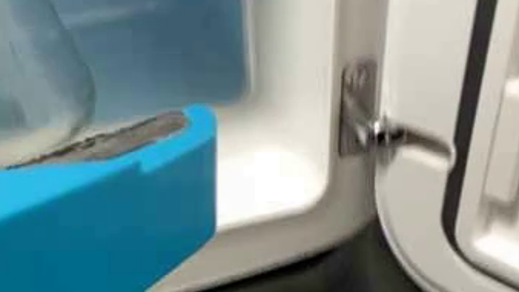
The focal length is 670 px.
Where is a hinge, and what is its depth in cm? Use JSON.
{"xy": [364, 131], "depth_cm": 21.0}
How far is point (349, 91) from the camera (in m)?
0.215
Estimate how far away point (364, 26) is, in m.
0.202
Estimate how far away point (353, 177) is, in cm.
23.2
